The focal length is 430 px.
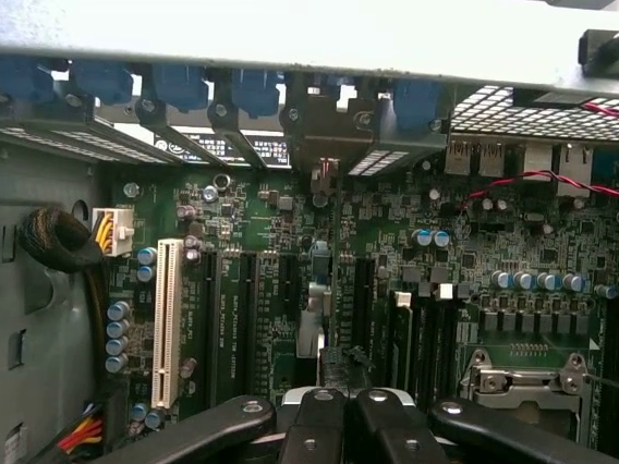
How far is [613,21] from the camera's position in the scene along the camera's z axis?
3.23 inches

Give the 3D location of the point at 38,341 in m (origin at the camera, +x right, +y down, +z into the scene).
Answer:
(-0.116, 0.047, 0.186)

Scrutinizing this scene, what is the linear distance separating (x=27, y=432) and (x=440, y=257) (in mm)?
208

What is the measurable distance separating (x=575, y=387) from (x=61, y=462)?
0.256 meters

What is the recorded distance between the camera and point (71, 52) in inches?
3.15

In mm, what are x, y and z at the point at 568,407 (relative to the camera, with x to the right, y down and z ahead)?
(144, 98, 232)

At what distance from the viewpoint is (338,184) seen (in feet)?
0.720

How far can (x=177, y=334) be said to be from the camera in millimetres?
228

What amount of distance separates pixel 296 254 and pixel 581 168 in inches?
5.84

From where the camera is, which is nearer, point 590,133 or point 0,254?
point 0,254

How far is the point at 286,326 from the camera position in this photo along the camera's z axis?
9.18 inches

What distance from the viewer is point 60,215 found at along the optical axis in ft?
0.597

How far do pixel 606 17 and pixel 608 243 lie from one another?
0.193 m

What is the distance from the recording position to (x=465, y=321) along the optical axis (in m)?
0.234

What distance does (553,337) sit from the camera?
23.5 cm

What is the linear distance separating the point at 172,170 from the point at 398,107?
5.98 inches

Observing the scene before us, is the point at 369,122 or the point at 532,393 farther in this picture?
the point at 532,393

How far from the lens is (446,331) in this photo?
231 mm

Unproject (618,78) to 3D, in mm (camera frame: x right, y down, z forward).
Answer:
(62, -31, 83)

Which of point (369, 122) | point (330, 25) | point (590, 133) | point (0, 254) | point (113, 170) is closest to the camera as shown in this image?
point (330, 25)

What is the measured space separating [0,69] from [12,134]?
4.5 centimetres

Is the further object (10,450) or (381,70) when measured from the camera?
(10,450)

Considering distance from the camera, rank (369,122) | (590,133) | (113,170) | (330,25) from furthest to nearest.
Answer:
1. (113,170)
2. (590,133)
3. (369,122)
4. (330,25)
